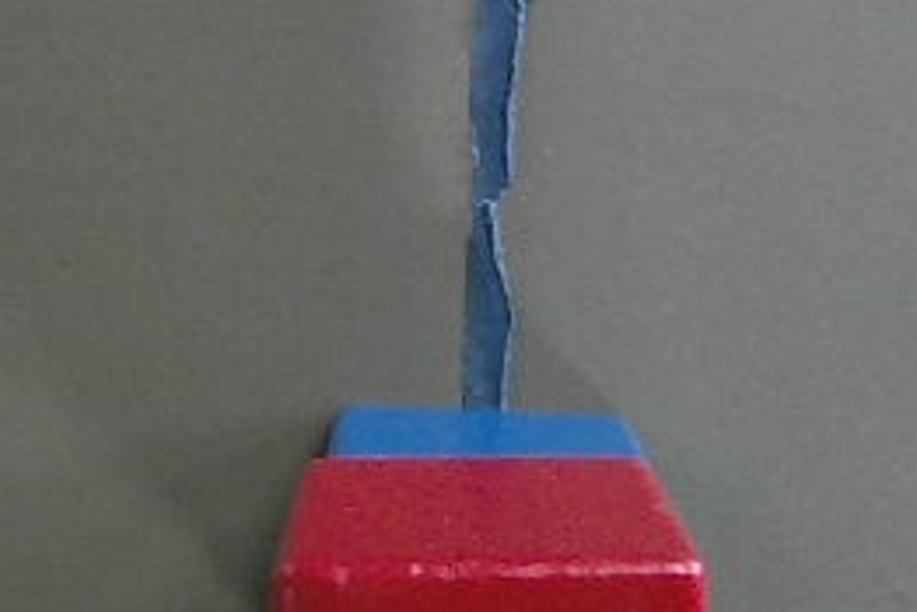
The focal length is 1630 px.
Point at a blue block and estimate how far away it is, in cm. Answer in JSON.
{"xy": [376, 431], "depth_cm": 26.7}
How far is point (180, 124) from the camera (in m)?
0.280
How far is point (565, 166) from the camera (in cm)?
28.3
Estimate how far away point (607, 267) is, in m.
0.285
